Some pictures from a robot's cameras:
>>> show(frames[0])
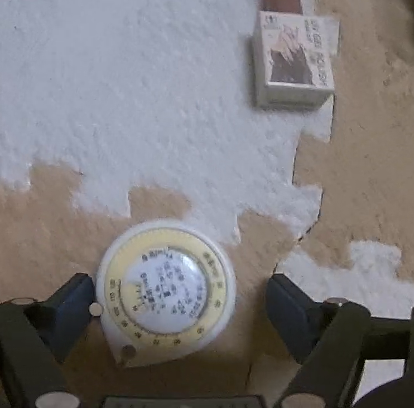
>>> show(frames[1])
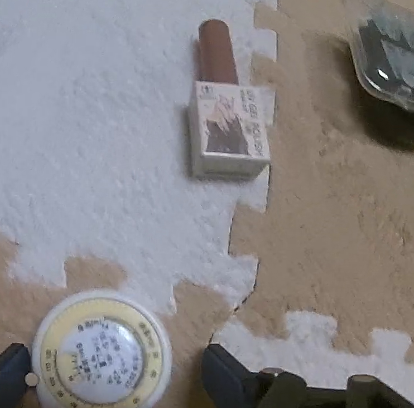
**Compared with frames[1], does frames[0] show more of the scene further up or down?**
Down

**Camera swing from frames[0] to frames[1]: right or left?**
Right

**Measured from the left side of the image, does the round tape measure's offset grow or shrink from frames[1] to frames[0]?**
Grow

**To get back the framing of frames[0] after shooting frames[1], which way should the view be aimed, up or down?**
Down

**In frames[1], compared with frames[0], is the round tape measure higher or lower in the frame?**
Lower

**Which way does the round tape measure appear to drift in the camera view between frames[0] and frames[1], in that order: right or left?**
Left

